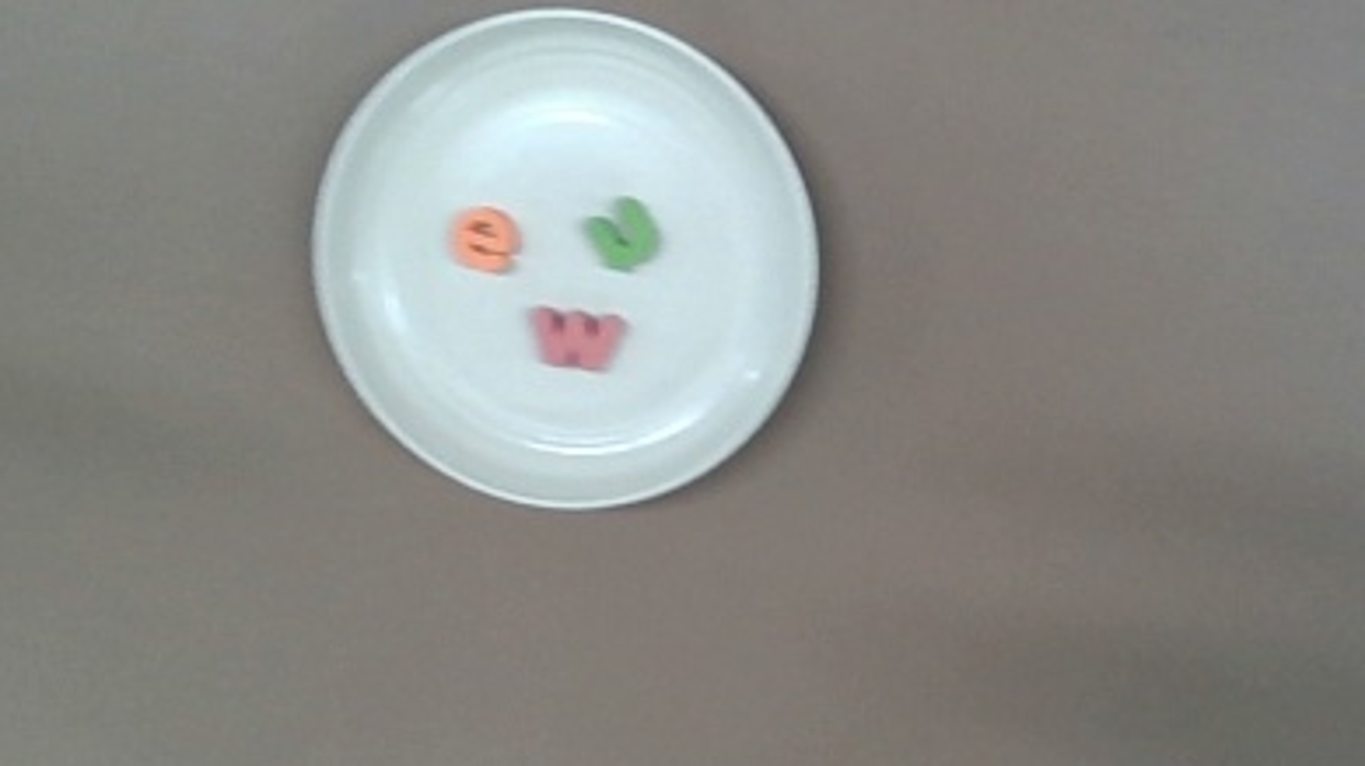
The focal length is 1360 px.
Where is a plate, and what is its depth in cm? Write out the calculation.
Pixel: (565, 243)
Opposite edges: (316, 260), (817, 260)
Size in the image = 817 - 316 = 501 px
True size ≈ 19.9 cm
Depth = focal length · true size / size in the image = 1360 · 19.9 / 501 = 54.0 cm
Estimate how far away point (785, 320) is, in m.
0.54
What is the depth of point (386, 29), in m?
0.54
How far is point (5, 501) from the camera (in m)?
0.60
